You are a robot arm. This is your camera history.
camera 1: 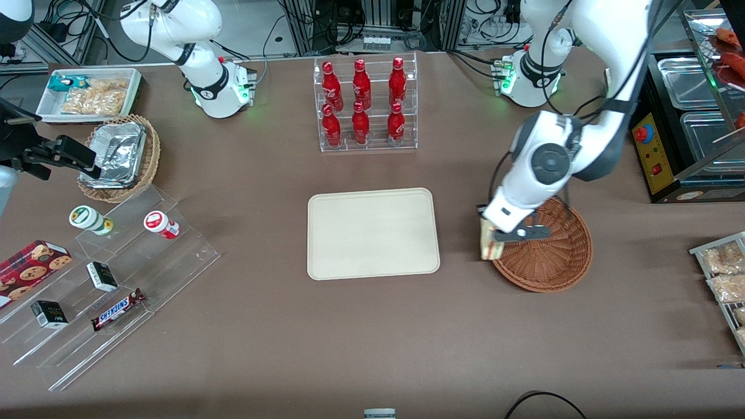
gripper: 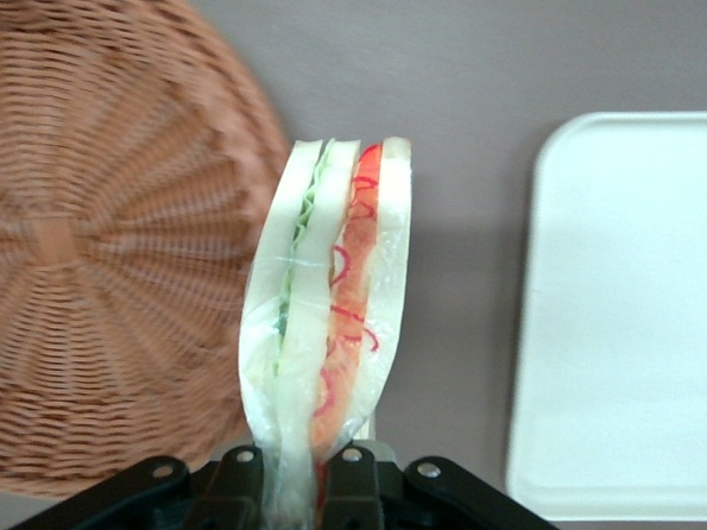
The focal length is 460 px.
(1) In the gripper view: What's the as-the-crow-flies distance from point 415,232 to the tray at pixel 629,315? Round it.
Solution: 6 inches
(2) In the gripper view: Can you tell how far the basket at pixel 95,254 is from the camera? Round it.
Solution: 10 inches
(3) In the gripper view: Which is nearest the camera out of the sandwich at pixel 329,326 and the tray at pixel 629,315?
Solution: The sandwich
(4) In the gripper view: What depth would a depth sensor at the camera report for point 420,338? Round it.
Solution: 12 inches
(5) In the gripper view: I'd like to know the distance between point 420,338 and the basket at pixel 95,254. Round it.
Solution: 8 inches
